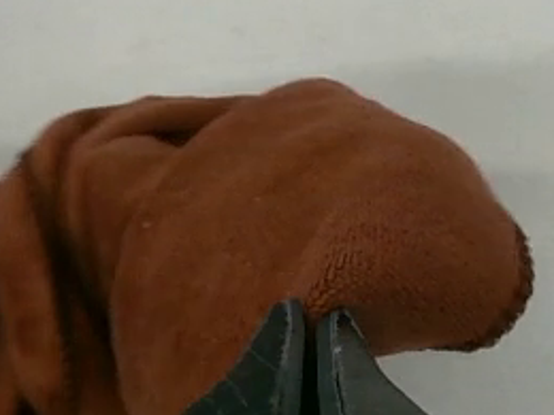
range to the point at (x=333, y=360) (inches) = 4.4
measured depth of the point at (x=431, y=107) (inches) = 16.2
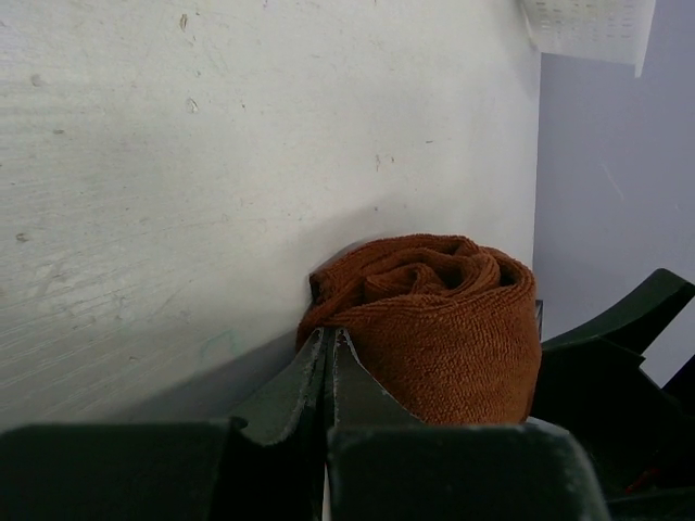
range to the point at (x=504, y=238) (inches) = 16.7
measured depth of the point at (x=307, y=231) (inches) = 5.7
